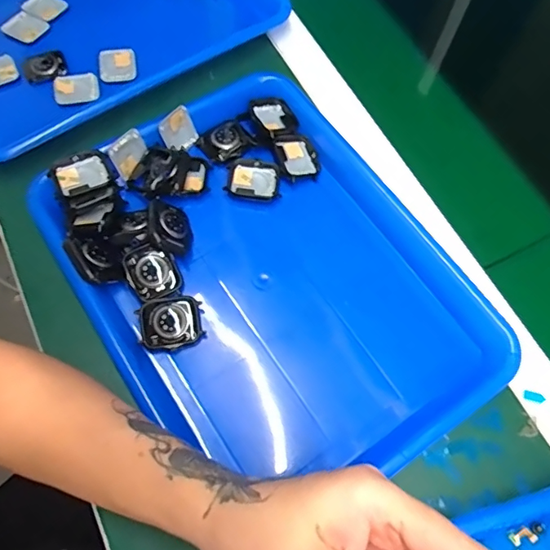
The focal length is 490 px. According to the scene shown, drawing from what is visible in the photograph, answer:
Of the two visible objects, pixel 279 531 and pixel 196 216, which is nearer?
pixel 279 531

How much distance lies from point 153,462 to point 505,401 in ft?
0.847

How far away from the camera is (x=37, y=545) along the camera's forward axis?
45.2cm

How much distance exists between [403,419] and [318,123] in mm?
267

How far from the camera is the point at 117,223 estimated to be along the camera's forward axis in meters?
0.376

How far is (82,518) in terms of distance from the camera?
0.476 m

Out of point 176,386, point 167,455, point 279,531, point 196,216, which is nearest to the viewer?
point 279,531

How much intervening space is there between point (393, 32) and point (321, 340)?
1.581ft

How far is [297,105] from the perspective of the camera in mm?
445

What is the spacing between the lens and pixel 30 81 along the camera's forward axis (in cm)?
45.1

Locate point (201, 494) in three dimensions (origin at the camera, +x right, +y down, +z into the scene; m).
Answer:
(-0.036, 0.108, 0.240)

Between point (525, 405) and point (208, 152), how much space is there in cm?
32.6

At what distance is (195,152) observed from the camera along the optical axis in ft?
1.396

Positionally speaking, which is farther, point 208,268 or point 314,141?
point 314,141

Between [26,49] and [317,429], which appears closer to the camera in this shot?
[317,429]

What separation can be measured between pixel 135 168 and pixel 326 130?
6.90 inches

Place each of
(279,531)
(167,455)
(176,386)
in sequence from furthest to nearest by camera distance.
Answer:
(176,386), (167,455), (279,531)

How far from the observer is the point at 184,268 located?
1.250ft

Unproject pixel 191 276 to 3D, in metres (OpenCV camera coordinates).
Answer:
(-0.065, 0.001, 0.381)

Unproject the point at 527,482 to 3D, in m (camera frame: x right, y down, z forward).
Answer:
(0.174, 0.143, 0.337)

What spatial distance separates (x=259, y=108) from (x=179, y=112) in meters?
0.073

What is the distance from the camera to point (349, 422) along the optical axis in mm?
349

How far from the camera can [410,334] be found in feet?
1.254
